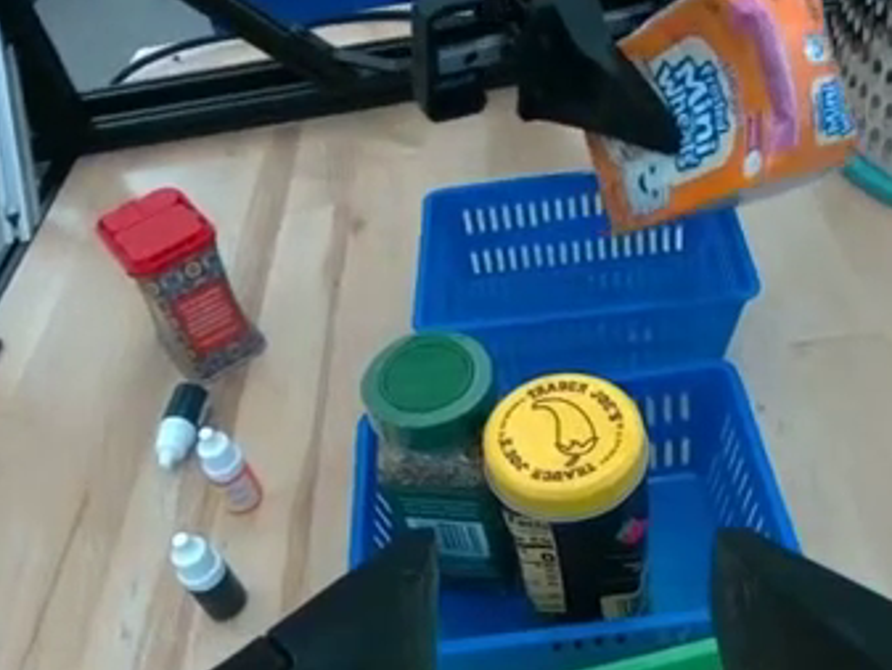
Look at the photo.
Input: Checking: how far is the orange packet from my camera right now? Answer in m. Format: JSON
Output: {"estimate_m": 0.284}
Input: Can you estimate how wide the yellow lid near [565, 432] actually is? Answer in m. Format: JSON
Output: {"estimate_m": 0.048}
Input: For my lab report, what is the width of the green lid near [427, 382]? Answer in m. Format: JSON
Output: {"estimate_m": 0.043}
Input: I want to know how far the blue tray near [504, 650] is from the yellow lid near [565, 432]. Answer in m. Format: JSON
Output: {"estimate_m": 0.073}
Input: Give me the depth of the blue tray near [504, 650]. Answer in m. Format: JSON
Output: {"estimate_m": 0.273}
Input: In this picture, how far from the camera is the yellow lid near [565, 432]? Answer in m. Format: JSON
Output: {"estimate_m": 0.258}
